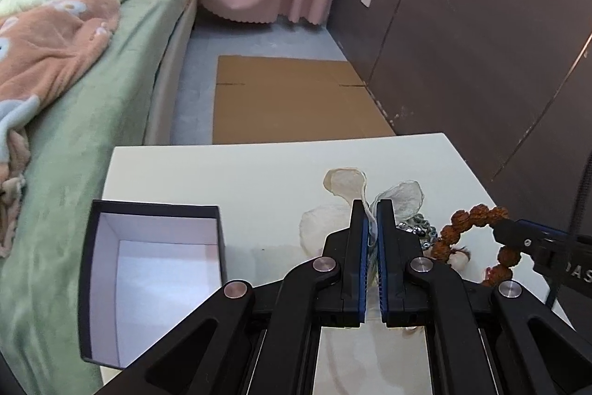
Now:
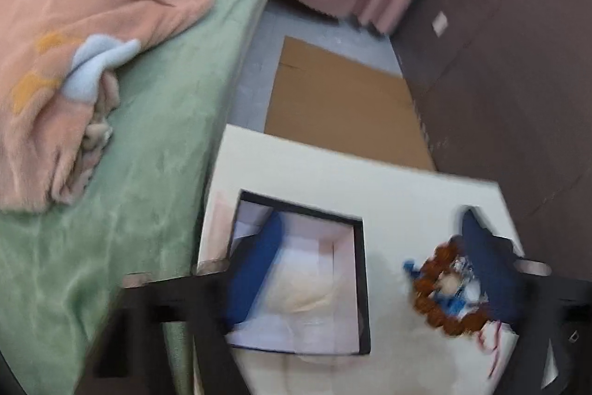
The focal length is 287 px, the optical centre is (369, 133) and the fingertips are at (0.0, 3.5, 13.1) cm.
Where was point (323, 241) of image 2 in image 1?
[209, 246]
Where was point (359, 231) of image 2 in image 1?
[218, 219]
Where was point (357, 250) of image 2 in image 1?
[218, 244]
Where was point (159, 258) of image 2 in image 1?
[66, 289]
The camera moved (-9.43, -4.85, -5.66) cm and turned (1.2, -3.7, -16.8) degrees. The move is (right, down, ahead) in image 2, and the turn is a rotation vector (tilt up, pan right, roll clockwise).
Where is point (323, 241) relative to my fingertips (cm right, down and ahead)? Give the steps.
Same point in image 1: (209, 246)
Lens distortion: too large to triangulate
Estimated depth ≈ 25.2 cm
Right of the camera ≈ -4.3 cm
Down from the camera ≈ 10.1 cm
From the fingertips = (right, down, depth) − fingertips = (-4.3, 10.1, 25.2) − (0.0, 3.5, 13.1) = (-4.3, 6.6, 12.1) cm
Between the fingers? no
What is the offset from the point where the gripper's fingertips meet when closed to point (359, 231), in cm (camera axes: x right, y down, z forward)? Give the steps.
Same point in image 1: (218, 219)
Lens distortion: too large to triangulate
Estimated depth ≈ 22.5 cm
Right of the camera ≈ -0.8 cm
Down from the camera ≈ 8.0 cm
From the fingertips = (right, down, depth) − fingertips = (-0.8, 8.0, 22.5) − (0.0, 3.5, 13.1) = (-0.8, 4.5, 9.4) cm
Between the fingers? no
